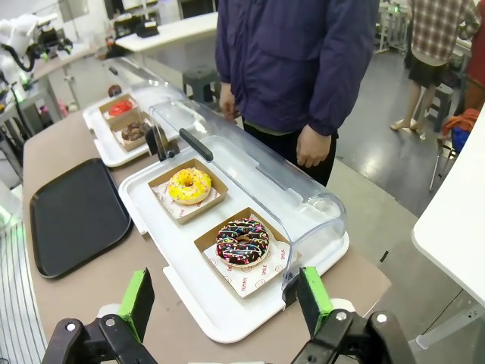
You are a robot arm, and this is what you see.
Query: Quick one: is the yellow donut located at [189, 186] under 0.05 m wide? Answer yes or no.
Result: No
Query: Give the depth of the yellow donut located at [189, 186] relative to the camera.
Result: 0.603 m.
